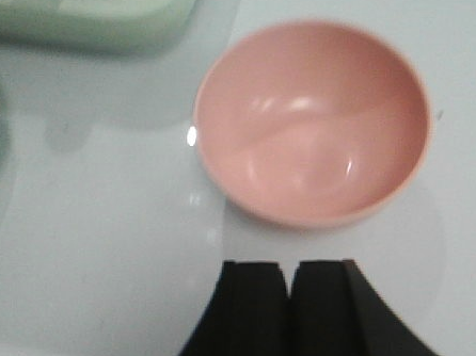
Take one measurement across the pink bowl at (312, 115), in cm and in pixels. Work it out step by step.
Real span: about 13.4 cm
Edge pixels: (194, 124), (430, 124)
Span in the image = 430 - 194 = 236 px
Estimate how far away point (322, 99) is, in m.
0.36
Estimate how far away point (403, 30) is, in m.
0.41
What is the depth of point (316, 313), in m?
0.09
